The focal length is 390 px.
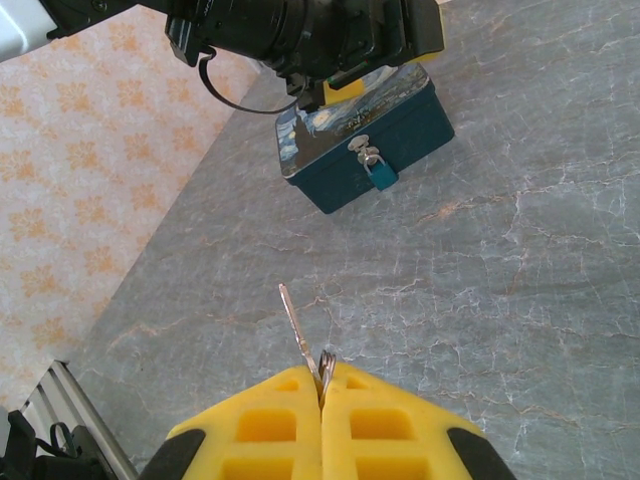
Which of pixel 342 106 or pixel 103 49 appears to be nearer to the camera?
pixel 342 106

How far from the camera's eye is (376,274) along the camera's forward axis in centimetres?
37.1

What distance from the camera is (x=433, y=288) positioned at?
32.8 cm

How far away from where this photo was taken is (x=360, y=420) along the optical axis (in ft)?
0.236

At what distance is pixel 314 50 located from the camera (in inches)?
10.87

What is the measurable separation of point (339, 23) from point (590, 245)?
0.239 m

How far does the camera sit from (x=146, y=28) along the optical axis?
2.345ft

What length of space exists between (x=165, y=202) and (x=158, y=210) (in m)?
0.021

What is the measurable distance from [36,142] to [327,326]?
576mm

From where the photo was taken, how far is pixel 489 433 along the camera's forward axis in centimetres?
25.1

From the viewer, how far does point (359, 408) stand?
72 mm

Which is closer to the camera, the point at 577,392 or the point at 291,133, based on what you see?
the point at 577,392

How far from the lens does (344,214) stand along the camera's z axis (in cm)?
44.1

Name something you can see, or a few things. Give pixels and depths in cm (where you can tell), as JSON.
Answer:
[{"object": "small teal padlock", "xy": [380, 176], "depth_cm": 41.0}, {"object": "blue swirl-print box", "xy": [405, 130], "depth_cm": 38.4}, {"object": "thin silvery key", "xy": [297, 327]}]

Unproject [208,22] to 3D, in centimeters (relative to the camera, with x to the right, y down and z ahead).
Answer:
(-6.6, -12.8, 22.9)

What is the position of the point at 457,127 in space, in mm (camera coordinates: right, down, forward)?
(144, -118, 407)

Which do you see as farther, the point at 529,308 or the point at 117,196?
the point at 117,196
